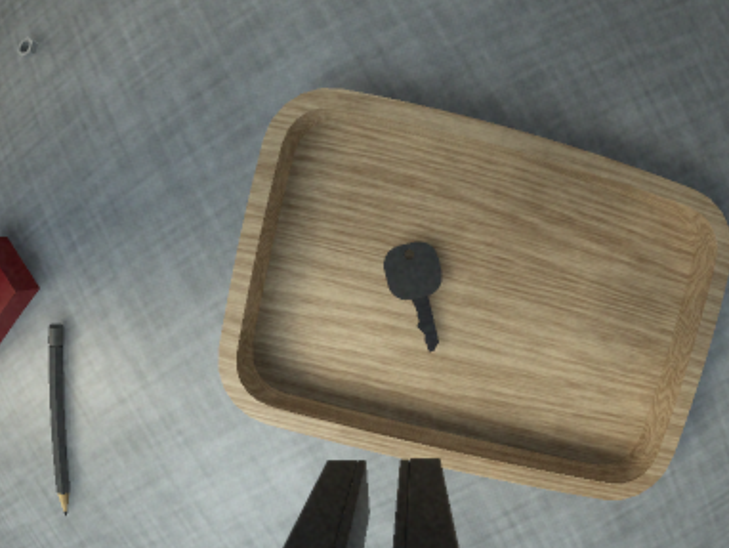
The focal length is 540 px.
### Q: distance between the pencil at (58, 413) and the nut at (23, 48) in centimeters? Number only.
18.6

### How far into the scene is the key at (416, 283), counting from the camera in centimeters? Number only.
20.9

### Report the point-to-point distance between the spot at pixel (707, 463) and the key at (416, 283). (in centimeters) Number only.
16.1

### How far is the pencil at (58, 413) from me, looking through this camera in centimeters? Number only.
23.0

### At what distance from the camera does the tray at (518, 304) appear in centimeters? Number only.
20.9

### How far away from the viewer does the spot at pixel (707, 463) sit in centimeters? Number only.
20.5

